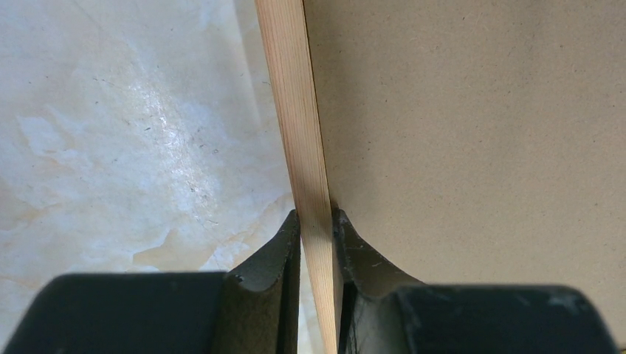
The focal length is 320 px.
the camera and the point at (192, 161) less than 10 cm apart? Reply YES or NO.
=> NO
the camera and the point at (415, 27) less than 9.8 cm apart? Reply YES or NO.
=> NO
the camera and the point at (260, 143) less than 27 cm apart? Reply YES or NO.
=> YES
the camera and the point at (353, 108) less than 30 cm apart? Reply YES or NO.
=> YES
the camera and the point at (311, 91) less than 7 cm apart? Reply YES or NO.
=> NO
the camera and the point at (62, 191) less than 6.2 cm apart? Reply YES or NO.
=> NO
